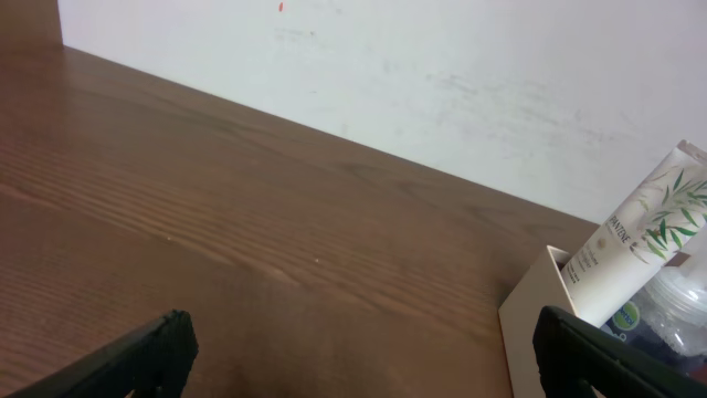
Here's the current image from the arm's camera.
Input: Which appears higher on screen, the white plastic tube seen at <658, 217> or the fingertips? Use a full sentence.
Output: The white plastic tube seen at <658, 217> is higher in the image.
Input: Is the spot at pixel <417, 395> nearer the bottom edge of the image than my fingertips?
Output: Yes.
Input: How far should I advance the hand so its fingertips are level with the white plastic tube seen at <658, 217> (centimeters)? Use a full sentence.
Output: Along where the gripper points, the separation between its tips and the white plastic tube seen at <658, 217> is 14.0 centimeters.
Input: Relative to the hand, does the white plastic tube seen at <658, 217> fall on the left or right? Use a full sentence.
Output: For alignment with the white plastic tube seen at <658, 217>, the direction of travel is right.
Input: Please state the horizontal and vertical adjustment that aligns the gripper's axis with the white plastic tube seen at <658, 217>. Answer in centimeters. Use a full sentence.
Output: The in-plane displacement from the gripper axis to the white plastic tube seen at <658, 217> amounts to 20.5 centimeters to the right and 4.4 centimeters down.
